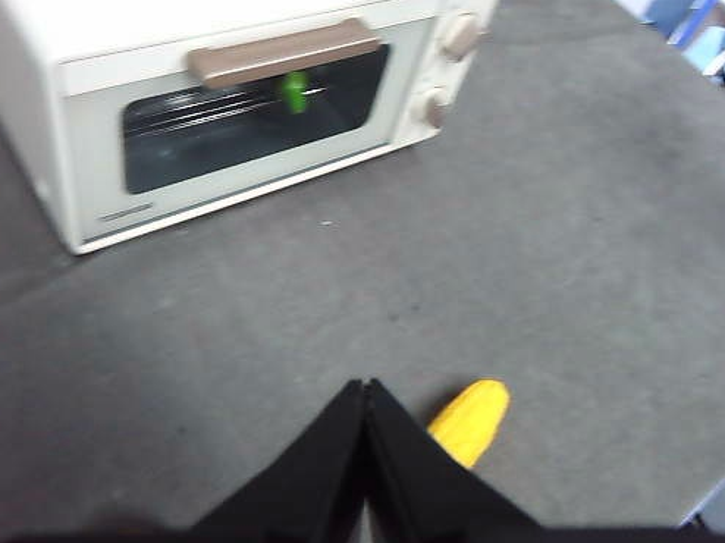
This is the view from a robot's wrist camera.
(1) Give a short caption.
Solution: Toy oven and yellow object on a dark surface
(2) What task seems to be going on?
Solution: The gripper seems to be reaching for the yellow, corn-like object.
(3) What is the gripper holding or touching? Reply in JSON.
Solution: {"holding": null, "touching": "unclear"}
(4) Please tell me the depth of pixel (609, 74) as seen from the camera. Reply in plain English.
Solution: That's 874 millimeters.
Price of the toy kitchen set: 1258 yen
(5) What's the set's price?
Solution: 1258 yen
